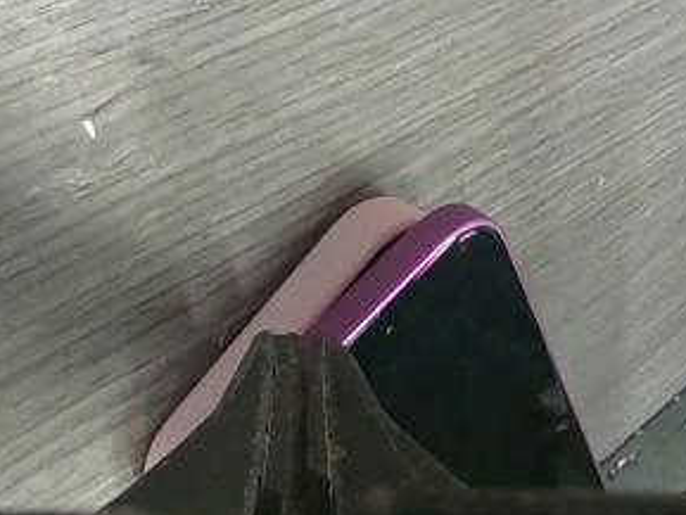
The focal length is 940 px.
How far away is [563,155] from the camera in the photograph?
0.720ft

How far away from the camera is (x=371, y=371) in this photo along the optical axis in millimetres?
162

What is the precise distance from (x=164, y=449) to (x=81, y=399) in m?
0.02

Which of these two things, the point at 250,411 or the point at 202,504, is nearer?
the point at 202,504

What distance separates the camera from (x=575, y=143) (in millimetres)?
222

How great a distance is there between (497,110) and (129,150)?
0.09m

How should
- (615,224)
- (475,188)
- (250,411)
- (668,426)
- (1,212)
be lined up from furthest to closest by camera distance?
1. (668,426)
2. (615,224)
3. (475,188)
4. (1,212)
5. (250,411)

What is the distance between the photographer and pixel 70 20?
12.6 cm

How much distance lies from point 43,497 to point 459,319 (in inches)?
3.10

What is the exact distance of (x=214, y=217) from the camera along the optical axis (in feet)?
0.51

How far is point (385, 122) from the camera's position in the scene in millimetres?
175

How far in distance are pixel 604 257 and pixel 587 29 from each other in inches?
2.69

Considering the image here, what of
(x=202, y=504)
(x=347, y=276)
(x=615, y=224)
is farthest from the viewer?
(x=615, y=224)

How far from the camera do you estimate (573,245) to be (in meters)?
0.24

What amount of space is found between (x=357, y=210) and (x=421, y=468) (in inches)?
3.17

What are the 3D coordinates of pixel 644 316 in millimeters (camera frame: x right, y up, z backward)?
(90, -18, -281)

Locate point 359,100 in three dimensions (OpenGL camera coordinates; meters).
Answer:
(0.003, 0.028, -0.168)

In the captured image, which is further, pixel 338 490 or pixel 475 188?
pixel 475 188

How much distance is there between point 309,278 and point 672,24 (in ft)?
0.41

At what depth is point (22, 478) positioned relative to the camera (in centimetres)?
14.8

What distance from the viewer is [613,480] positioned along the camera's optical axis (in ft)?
1.02

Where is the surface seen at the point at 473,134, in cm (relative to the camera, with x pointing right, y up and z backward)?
(2.7, 2.6, -19.4)

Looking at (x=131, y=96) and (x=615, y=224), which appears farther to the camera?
(x=615, y=224)
